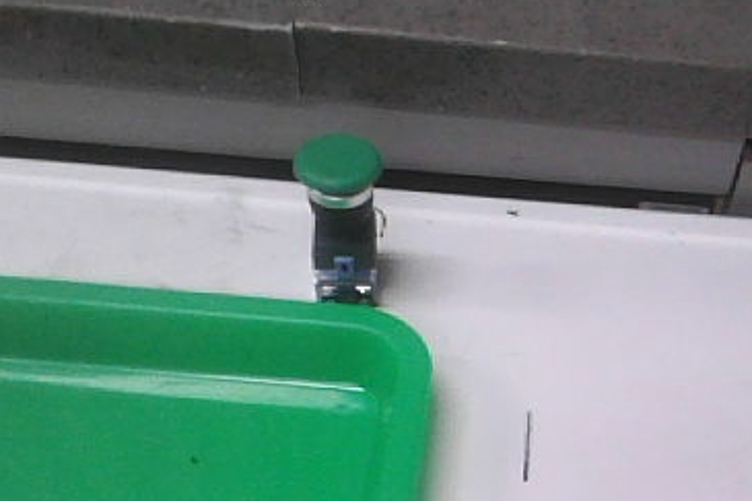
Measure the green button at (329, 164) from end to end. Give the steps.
Actual size ≈ 3.8 cm
Edge pixels: (293, 164), (382, 164)
Apparent size = 382 - 293 = 89 px
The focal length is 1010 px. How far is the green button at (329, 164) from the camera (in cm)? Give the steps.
Depth = focal length × actual size / apparent size = 1010 × 3.8 / 89 = 43.1 cm
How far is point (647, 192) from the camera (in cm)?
56.2
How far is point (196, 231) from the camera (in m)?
0.516
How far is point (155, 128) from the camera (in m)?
0.537
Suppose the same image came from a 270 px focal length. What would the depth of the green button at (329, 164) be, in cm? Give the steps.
Depth = focal length × actual size / apparent size = 270 × 3.8 / 89 = 11.5 cm
